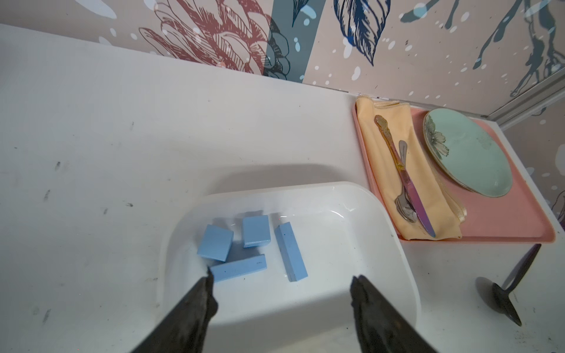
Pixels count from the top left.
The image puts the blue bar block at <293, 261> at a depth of 22.5 cm.
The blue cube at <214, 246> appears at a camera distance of 21.1 cm.
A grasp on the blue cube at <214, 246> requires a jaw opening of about 3.0 cm.
